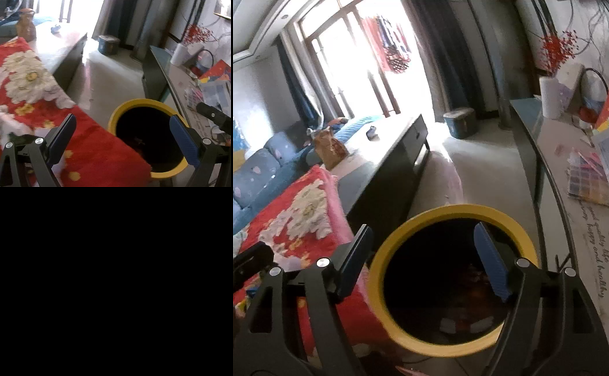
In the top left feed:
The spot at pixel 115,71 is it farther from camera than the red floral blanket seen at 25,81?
Yep.
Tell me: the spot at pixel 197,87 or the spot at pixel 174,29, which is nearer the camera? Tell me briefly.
Closer: the spot at pixel 197,87
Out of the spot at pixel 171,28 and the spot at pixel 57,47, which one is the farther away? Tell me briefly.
The spot at pixel 171,28 is farther.
